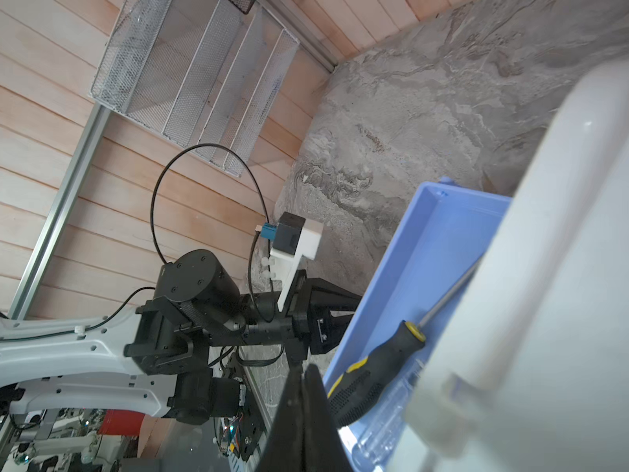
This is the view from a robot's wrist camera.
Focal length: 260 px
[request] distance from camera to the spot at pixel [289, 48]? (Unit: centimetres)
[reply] about 60.3 cm
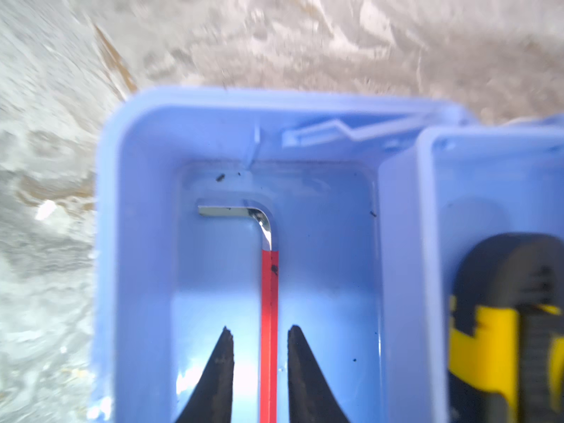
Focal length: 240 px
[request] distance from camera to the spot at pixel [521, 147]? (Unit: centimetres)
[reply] about 8.7 cm
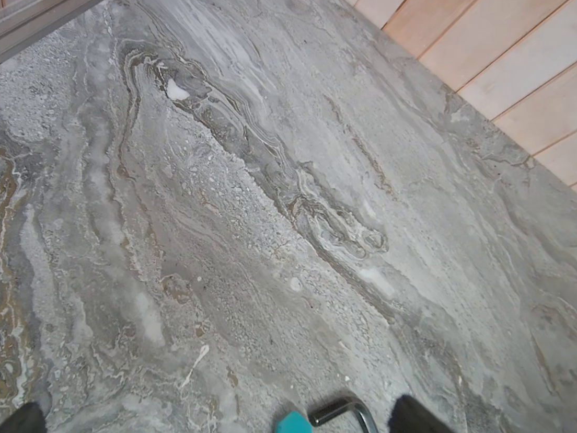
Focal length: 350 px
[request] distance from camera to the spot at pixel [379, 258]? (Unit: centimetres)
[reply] about 33.4 cm
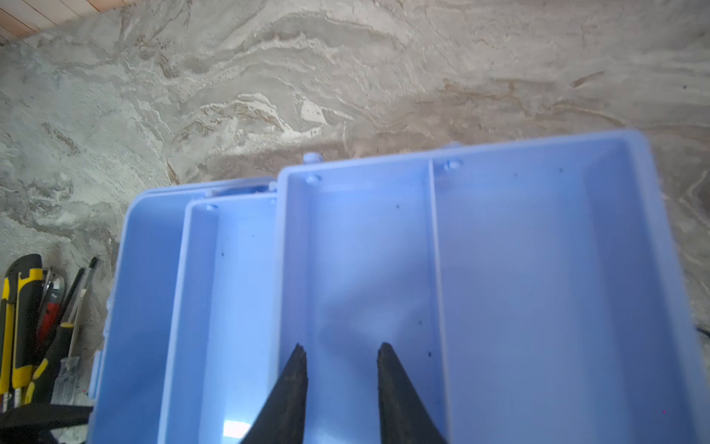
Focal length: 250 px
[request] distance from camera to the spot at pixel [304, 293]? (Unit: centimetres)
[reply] about 11.4 cm
